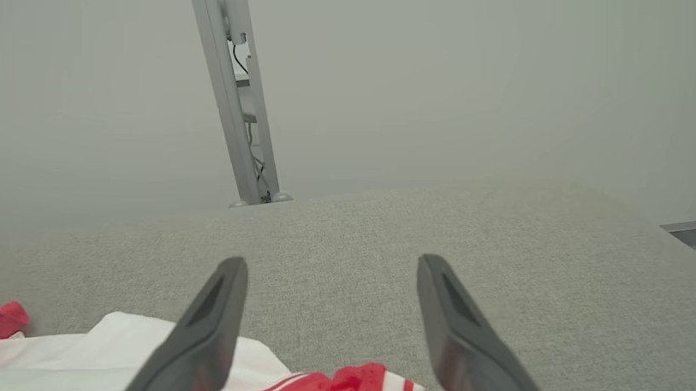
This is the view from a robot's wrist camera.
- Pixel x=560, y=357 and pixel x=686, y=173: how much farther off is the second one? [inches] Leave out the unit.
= 23.0
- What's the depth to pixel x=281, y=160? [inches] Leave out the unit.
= 28.2
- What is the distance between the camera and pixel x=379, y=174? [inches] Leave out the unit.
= 29.3
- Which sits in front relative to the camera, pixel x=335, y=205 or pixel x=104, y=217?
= pixel x=335, y=205
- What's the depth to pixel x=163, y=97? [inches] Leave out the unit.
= 25.1
